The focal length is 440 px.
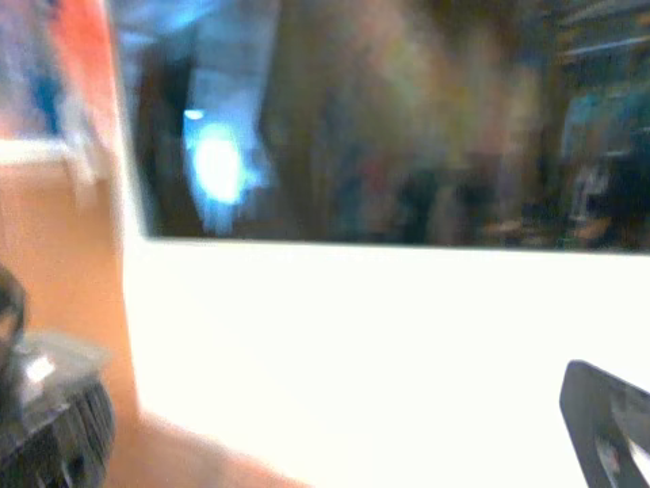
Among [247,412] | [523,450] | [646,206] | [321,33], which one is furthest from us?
[247,412]

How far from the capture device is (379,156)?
0.662 meters

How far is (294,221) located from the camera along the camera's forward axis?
29.71 inches

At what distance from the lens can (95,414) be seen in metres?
0.086

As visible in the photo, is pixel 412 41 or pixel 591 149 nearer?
pixel 591 149

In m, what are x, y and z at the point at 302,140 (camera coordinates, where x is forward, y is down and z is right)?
(0.726, -0.171, -0.037)

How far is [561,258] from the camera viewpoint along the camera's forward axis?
0.514 meters

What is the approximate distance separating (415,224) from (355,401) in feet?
0.985

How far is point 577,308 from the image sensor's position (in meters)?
0.510

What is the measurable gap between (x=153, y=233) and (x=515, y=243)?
2.387 feet

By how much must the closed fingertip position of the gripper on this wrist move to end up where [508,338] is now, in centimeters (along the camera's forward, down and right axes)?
(46.3, 8.5, 23.4)

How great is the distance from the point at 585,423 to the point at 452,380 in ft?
1.840

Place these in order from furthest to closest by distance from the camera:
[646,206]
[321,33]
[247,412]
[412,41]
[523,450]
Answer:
[247,412]
[321,33]
[412,41]
[523,450]
[646,206]

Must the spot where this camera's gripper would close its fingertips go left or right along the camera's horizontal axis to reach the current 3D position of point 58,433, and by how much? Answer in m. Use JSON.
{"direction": "left", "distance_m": 0.045}

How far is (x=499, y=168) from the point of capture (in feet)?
1.902

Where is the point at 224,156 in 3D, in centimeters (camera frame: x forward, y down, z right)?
(81.8, -16.3, -18.8)

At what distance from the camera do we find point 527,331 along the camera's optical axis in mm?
544

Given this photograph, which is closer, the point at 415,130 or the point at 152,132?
the point at 415,130

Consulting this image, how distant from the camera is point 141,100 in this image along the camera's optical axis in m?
0.894

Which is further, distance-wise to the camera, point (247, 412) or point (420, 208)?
point (247, 412)

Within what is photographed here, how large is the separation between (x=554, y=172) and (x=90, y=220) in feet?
2.921

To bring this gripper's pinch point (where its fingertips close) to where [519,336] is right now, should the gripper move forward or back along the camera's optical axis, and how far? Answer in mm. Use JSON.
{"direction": "forward", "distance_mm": 456}

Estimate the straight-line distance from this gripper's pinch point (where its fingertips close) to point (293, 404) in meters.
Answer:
0.737

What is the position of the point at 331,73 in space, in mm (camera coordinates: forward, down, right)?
(684, -266, 10)

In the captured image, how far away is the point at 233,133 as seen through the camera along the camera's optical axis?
0.798m

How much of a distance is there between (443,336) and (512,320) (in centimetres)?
9.6

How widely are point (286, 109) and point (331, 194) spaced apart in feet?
0.541
